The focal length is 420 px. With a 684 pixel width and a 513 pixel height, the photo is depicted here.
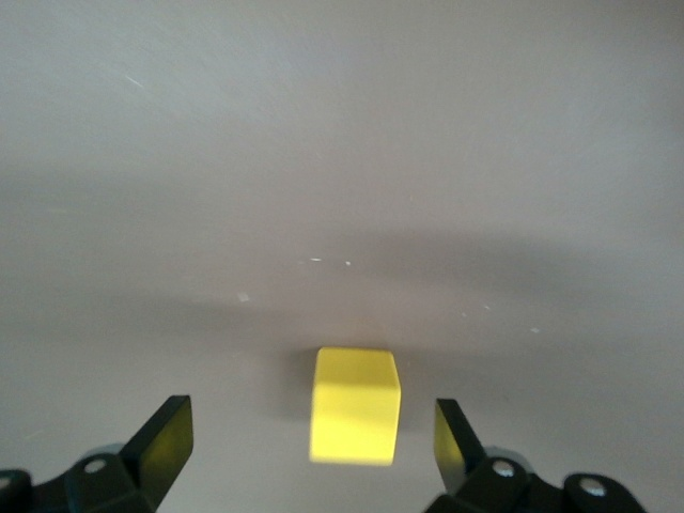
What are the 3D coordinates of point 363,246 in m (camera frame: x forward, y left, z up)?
(0.258, -0.012, 0.007)

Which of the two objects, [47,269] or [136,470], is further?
[47,269]

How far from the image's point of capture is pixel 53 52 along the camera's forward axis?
233 mm

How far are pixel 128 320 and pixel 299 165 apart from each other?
0.504ft

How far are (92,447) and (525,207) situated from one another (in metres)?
0.341

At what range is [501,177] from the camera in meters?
0.246

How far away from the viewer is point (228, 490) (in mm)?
304

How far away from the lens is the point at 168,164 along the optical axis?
248 mm

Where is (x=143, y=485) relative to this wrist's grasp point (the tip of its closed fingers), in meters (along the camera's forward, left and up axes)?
(-0.050, 0.045, -0.004)

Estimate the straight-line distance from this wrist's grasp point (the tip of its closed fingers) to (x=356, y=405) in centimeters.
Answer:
7.4

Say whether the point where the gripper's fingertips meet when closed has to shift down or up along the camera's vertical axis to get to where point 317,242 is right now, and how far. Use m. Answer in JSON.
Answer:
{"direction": "up", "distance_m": 0.070}

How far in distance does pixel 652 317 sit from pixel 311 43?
0.894 ft

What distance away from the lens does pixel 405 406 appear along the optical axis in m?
0.285

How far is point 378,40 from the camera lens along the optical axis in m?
0.229

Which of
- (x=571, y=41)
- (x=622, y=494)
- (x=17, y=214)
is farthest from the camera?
(x=17, y=214)

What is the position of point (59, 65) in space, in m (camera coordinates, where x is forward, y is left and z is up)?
(0.235, 0.164, 0.111)

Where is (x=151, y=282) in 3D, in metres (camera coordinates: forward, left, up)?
(0.266, 0.125, -0.016)

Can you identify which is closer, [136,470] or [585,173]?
[136,470]

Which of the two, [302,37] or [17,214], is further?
[17,214]

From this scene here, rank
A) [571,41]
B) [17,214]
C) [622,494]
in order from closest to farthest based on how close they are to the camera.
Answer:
[622,494], [571,41], [17,214]

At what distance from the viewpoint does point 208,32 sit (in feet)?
0.753

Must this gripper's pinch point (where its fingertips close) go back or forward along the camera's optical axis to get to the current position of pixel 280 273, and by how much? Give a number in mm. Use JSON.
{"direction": "forward", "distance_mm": 99}

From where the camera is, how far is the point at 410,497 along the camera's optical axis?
30.4 centimetres

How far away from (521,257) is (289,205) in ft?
0.484

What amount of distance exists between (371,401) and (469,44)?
0.207m

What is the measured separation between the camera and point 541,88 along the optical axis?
23.4 cm

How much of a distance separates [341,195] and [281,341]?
0.343 feet
